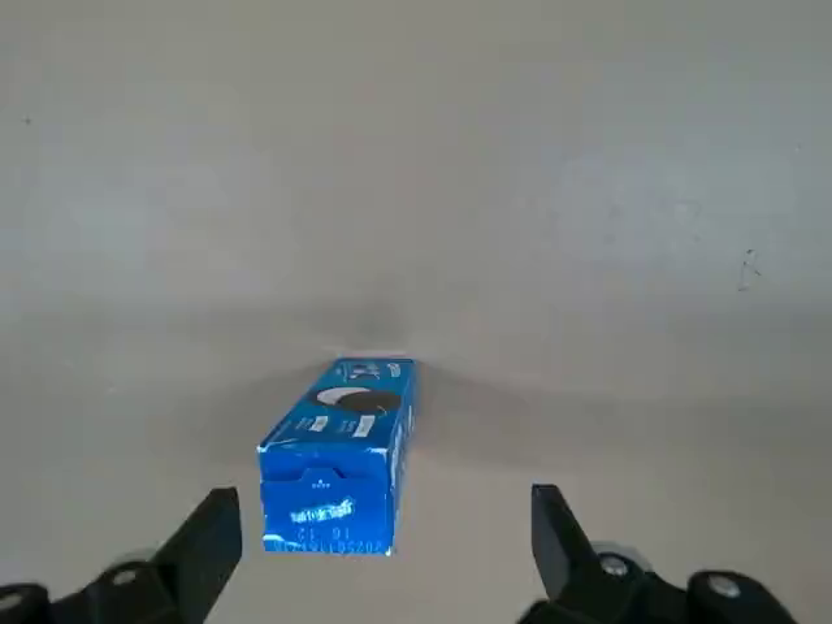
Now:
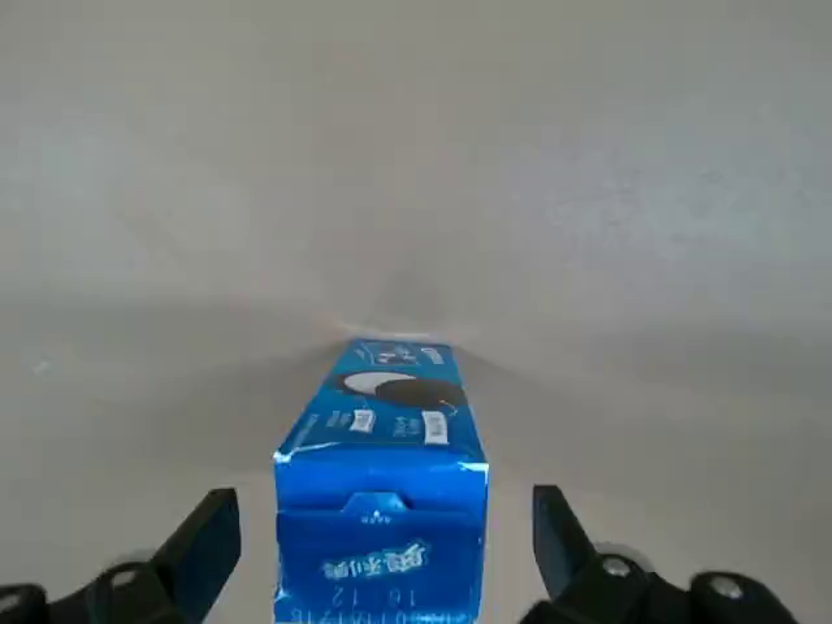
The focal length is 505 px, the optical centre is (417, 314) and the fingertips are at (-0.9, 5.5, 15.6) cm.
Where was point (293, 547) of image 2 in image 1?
[271, 504]
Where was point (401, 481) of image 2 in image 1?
[335, 461]
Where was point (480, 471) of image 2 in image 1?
[381, 453]
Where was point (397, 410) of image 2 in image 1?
[345, 415]
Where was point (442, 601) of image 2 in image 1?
[366, 535]
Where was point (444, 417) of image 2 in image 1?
[374, 419]
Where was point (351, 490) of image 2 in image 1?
[305, 467]
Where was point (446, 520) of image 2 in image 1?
[363, 484]
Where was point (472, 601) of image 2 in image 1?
[386, 535]
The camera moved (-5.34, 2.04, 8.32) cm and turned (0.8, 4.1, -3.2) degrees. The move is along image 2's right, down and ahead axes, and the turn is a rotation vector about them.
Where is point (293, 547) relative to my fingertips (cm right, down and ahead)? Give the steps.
In image 1: (271, 504)
Lens distortion: small
Corrected for the turn = (271, 504) rotated by (-0.8, -4.1, 3.2) degrees = (219, 507)
Disparity in x = 219 - 293 = -74 px
Pixels from centre = 219 - 417 = -198 px
Depth = (focal length * move right - pixels from centre * move ahead) / disparity = (505 * (-5.34) - (-198) * 8.32) / (-74) = (-2696.7 - (-1647.36)) / (-74) = -1049.34 / (-74) = 14.2 cm
Right of the camera = (x - centre x) * depth / focal length = (293 - 417) * 14.2 / 505 = -3.5 cm
Down from the camera = (y - centre y) * depth / focal length = (547 - 314) * 14.2 / 505 = 6.6 cm
From the fingertips = (right, down, depth) - fingertips = (-3.5, 6.6, 14.2) - (-0.9, 5.5, 15.6) = (-2.6, 1.1, -1.4) cm
Between the fingers? maybe
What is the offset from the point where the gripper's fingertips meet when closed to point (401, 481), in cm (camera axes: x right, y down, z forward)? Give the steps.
In image 1: (335, 461)
Lens distortion: small
Corrected for the turn = (335, 461) rotated by (-0.8, -4.1, 3.2) degrees = (289, 465)
Disparity in x = 289 - 401 = -112 px
Pixels from centre = 289 - 417 = -128 px
Depth = (focal length * move right - pixels from centre * move ahead) / disparity = (505 * (-5.34) - (-128) * 8.32) / (-112) = (-2696.7 - (-1064.96)) / (-112) = -1631.74 / (-112) = 14.6 cm
Right of the camera = (x - centre x) * depth / focal length = (401 - 417) * 14.6 / 505 = -0.5 cm
Down from the camera = (y - centre y) * depth / focal length = (481 - 314) * 14.6 / 505 = 4.8 cm
From the fingertips = (right, down, depth) - fingertips = (-0.5, 4.8, 14.6) - (-0.9, 5.5, 15.6) = (0.4, -0.7, -1.0) cm
Between the fingers? yes
